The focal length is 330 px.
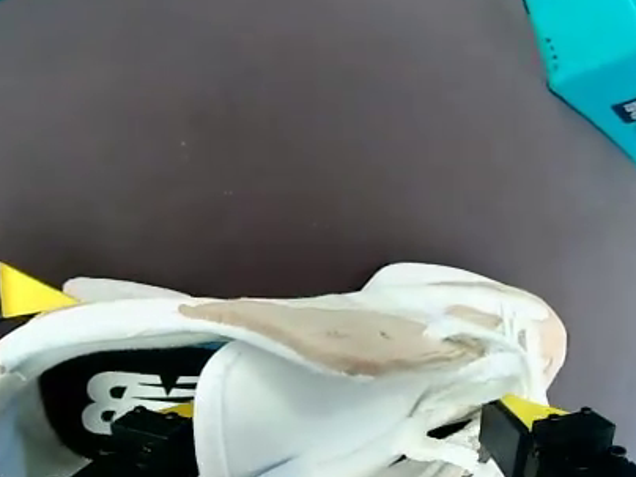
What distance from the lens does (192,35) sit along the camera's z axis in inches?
6.48

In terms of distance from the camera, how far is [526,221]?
0.752 ft

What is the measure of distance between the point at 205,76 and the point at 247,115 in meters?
0.037

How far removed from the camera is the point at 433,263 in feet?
0.646

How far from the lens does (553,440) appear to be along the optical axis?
55mm

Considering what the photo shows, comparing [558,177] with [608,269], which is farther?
[608,269]

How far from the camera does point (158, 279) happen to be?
150mm

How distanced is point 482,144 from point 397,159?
81 mm

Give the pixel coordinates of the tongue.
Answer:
(271, 432)

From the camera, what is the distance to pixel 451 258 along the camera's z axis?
201 mm

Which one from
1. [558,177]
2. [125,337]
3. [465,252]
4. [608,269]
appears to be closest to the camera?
[125,337]

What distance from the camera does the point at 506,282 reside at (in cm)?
21.5

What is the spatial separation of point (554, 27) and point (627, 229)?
11.23 inches

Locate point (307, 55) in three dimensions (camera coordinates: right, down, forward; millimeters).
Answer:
(-10, -114, 185)

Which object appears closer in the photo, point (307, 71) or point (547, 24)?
point (307, 71)

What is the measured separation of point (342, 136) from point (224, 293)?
0.108 meters

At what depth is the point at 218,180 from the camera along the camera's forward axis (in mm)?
164

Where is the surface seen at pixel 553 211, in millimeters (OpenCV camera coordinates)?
(209, -30, 243)
